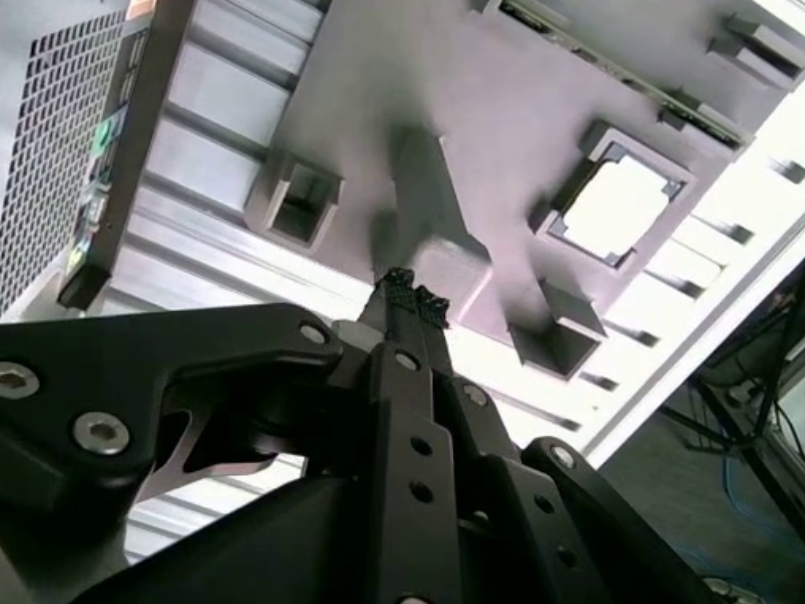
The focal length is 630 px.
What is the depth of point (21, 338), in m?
0.08
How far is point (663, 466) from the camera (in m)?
1.59
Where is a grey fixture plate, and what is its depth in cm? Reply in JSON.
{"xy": [408, 56], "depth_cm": 30.0}
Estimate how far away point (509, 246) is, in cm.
35.5
